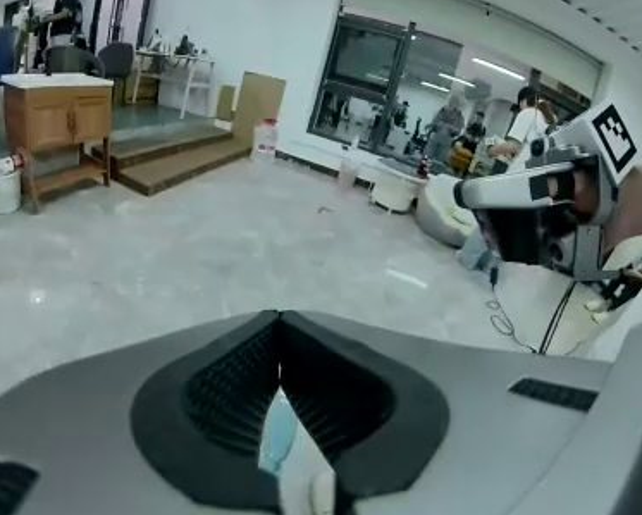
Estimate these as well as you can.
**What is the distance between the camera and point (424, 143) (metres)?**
3.188 metres

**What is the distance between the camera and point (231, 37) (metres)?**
2.368 metres

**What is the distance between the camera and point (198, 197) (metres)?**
1.744 metres

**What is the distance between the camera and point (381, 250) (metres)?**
2.004 metres

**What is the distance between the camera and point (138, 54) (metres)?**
2.182 metres

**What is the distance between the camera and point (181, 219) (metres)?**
1.472 metres

